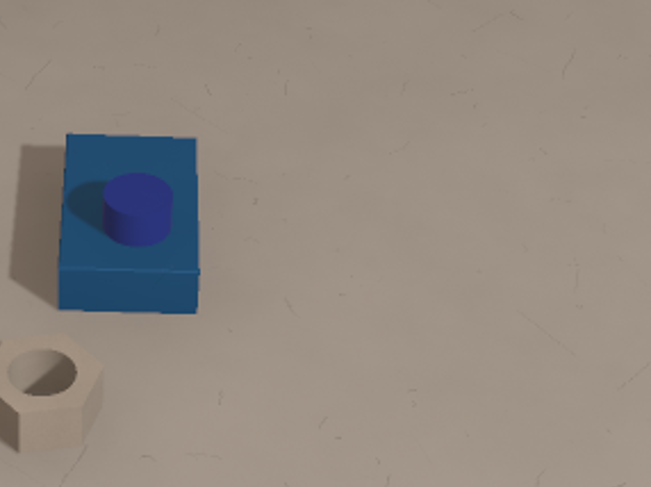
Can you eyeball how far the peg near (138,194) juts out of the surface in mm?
13 millimeters

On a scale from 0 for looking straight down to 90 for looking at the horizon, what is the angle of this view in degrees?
51 degrees

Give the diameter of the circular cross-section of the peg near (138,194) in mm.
22 millimeters

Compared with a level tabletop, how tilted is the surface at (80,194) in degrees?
0 degrees

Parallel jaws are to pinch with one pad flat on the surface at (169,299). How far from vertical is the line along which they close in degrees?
90 degrees

